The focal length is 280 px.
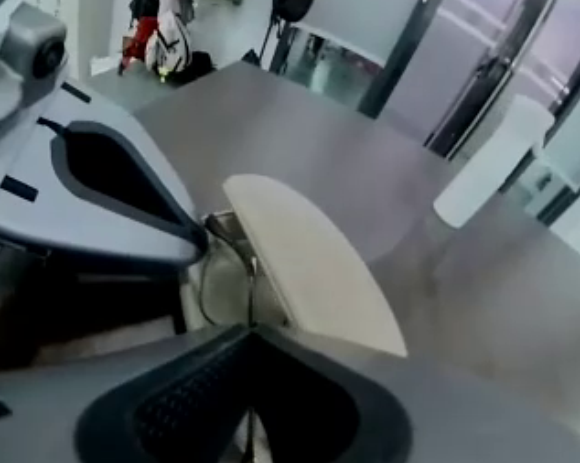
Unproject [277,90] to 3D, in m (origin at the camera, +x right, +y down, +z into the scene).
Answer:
(-0.019, -0.256, 0.460)

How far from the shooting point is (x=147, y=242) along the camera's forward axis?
114mm

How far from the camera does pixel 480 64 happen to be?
1795 mm

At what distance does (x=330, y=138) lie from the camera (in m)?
0.409

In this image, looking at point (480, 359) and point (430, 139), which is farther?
point (430, 139)

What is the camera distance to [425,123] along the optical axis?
2.273 metres

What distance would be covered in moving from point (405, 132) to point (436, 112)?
1.083 feet

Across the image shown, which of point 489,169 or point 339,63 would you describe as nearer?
point 489,169

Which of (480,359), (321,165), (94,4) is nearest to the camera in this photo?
(480,359)

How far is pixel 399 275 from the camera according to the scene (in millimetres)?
274

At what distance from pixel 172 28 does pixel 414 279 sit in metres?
2.009

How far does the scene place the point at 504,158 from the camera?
0.318 meters

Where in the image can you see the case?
(311, 257)

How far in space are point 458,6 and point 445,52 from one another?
1.223 ft

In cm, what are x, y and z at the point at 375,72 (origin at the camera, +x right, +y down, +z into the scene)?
(75.4, -130.1, 205.2)

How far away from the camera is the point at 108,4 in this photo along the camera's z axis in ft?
5.189

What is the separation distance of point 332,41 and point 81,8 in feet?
6.823

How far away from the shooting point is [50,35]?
0.068 meters
